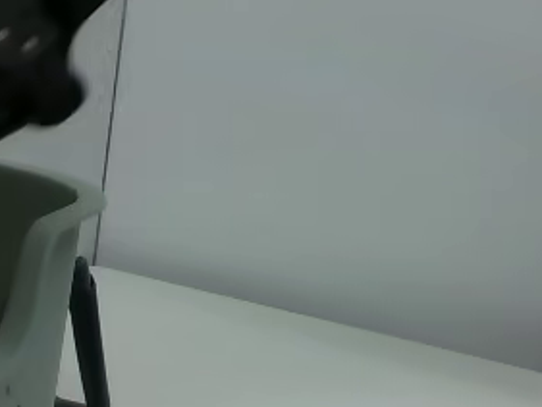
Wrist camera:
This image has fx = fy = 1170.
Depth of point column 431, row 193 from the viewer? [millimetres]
949 mm

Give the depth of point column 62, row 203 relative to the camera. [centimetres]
40.9 cm

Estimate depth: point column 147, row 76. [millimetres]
982 mm

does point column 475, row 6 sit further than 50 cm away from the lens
Yep

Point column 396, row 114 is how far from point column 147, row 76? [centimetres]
20.9 cm

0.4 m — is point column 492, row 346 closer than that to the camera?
Nope

